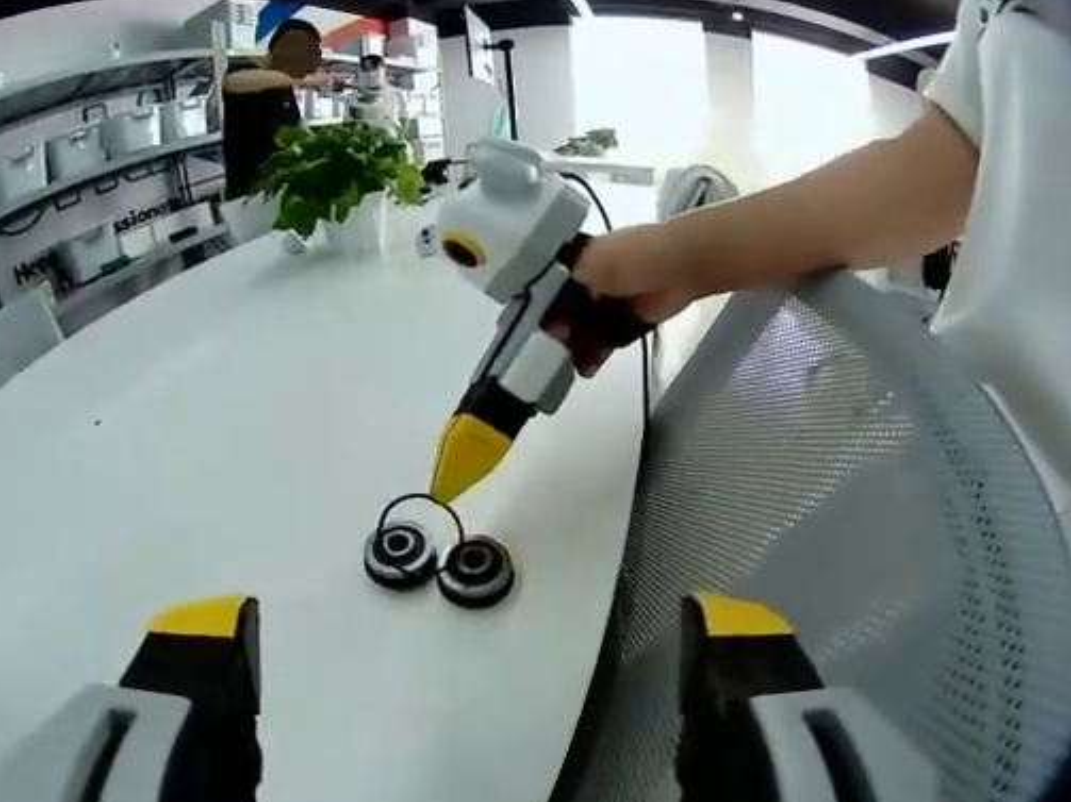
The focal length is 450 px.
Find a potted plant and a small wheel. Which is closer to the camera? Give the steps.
Potted plant: pixel (335, 177), depth ≈ 76.7 cm
Small wheel: pixel (478, 577), depth ≈ 23.3 cm
Compare the depths: 23.3 < 76.7
Answer: small wheel
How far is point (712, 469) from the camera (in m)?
0.27
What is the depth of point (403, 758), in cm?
16.0
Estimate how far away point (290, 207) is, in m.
0.80
